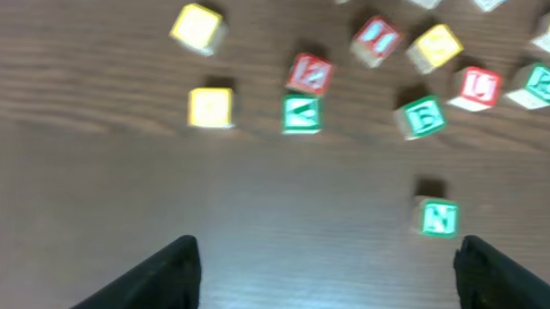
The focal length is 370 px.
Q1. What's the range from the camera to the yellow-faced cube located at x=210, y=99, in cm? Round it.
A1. 31

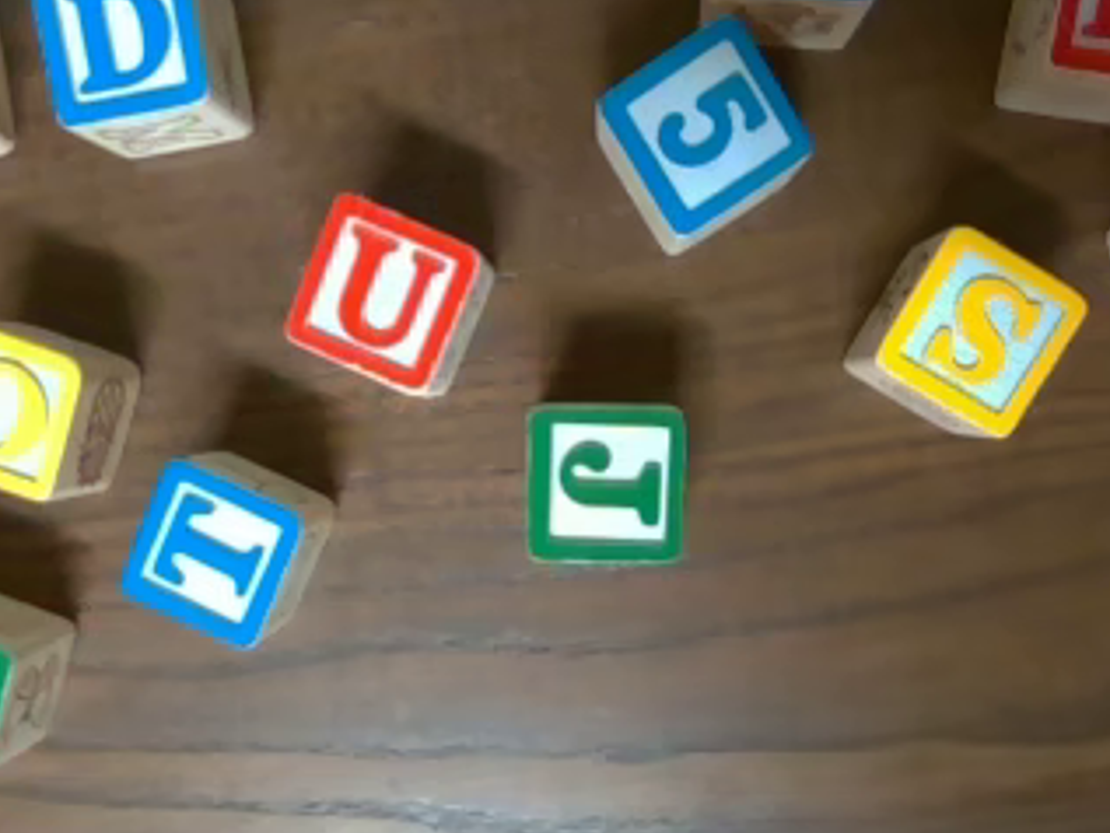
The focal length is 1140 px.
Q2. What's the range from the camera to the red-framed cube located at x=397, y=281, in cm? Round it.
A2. 22

